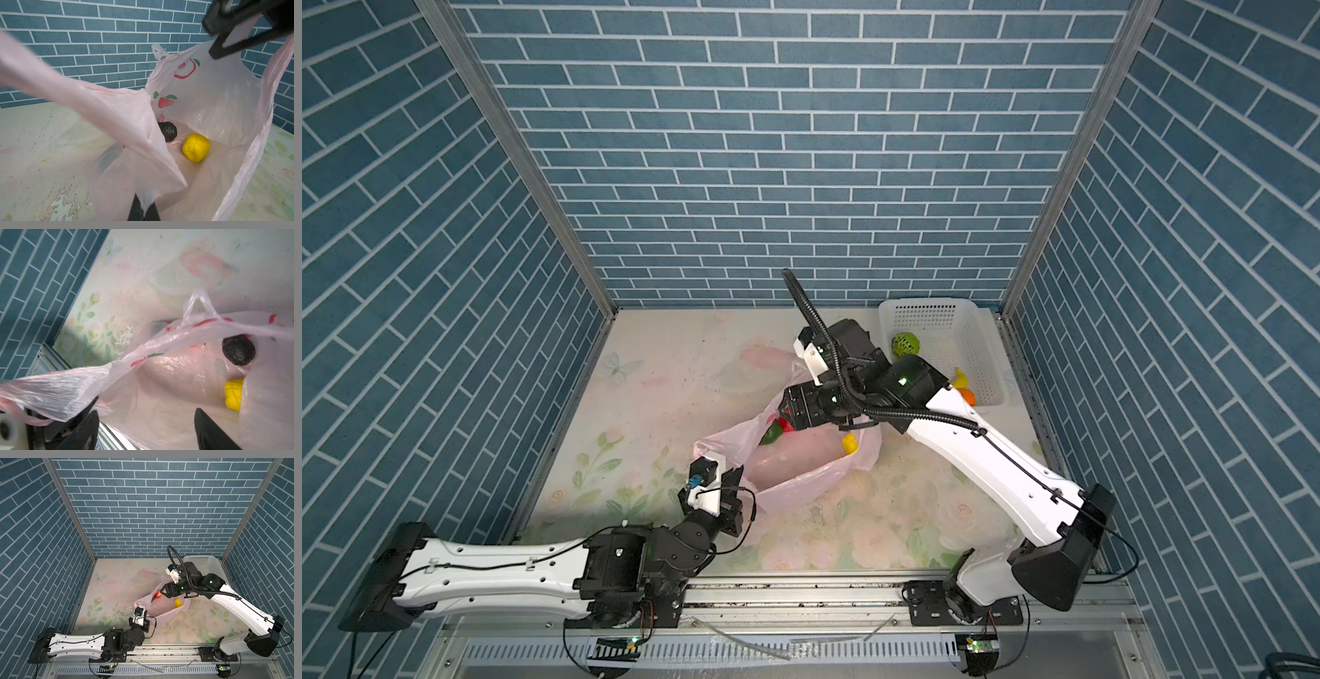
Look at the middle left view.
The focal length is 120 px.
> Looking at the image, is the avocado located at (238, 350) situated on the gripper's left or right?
right
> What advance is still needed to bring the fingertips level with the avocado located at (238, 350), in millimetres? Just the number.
180
